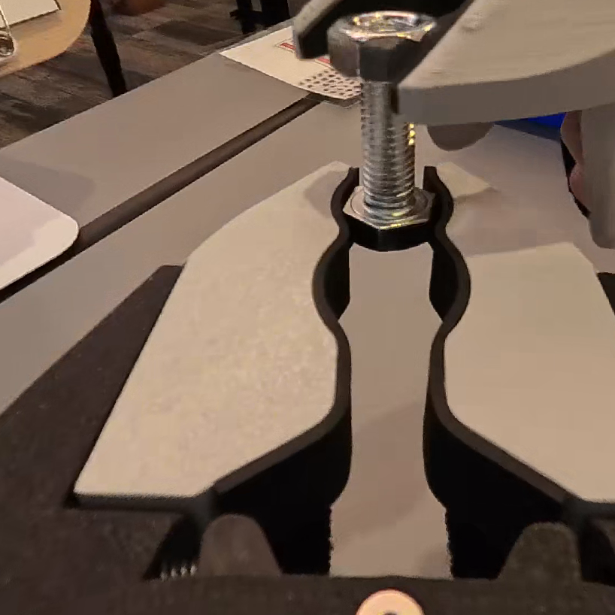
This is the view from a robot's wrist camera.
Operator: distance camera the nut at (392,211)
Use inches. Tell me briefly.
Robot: It's 4.2 inches away.
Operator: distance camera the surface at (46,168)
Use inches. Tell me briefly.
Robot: It's 19.8 inches away.
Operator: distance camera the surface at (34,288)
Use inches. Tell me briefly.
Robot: It's 15.7 inches away.
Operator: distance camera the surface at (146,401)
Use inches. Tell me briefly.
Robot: It's 3.1 inches away.
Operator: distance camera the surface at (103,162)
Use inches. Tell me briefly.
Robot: It's 19.8 inches away.
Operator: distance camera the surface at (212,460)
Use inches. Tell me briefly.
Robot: It's 2.9 inches away.
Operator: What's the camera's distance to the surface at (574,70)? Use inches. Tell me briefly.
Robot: Roughly 3.0 inches.
